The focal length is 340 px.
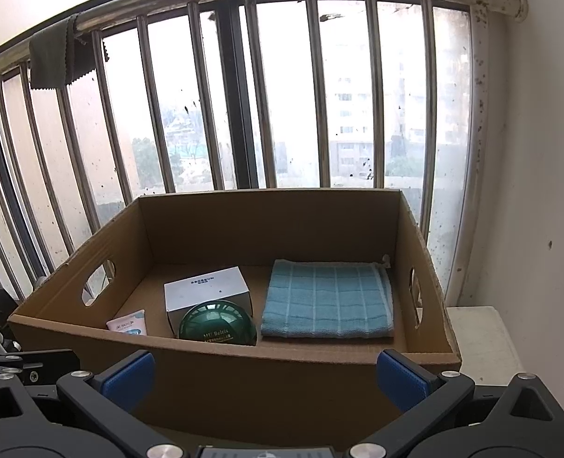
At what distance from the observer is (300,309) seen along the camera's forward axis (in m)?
0.377

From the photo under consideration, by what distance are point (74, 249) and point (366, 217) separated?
81.3cm

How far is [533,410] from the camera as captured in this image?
6.4cm

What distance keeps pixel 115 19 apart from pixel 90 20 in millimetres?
58

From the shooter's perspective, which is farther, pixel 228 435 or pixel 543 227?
pixel 543 227

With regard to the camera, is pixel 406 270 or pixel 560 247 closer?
pixel 406 270

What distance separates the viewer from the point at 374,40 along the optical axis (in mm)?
591

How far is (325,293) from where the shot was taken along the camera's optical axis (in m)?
0.402

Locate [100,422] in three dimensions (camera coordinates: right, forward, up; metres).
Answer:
(-0.038, 0.058, -0.040)

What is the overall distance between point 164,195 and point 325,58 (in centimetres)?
42.4

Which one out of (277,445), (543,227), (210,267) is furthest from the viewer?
(543,227)

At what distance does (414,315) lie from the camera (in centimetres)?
31.2

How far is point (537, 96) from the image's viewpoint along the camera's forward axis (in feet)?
1.766

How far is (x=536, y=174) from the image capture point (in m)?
0.585

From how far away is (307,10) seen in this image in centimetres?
58.0

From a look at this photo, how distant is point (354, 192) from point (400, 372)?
334mm

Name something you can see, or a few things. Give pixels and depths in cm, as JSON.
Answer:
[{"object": "pink-white tube", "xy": [128, 322], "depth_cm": 36.7}, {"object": "white box", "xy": [207, 292], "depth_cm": 37.8}, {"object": "green round tin", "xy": [217, 327], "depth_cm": 31.2}, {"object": "folded blue cloth", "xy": [325, 299], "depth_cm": 39.2}, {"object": "open cardboard box", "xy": [251, 385], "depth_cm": 20.6}]

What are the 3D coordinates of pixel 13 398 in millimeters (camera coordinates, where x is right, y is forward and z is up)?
(-66, 58, -39)
